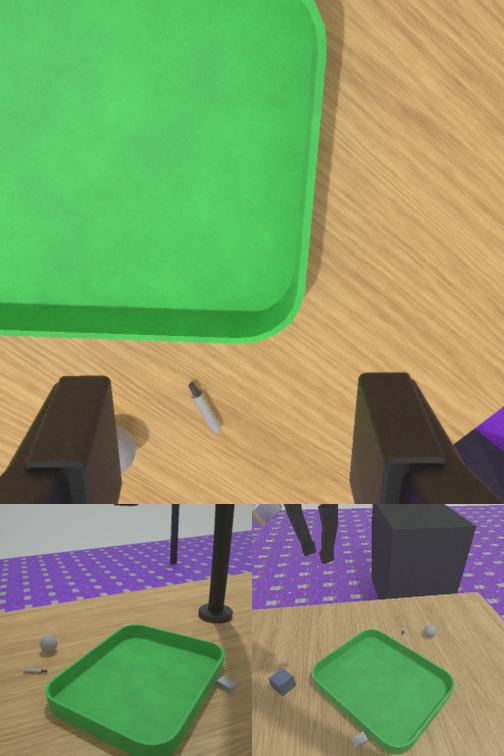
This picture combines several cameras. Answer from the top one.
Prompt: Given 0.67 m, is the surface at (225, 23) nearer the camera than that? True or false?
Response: true

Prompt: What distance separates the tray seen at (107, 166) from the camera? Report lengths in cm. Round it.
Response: 42

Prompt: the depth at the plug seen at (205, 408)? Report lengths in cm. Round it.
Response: 51

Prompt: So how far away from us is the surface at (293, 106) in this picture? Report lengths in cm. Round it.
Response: 41

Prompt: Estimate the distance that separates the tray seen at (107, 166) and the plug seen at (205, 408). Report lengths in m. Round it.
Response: 0.21

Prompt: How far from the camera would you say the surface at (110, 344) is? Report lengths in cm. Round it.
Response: 49

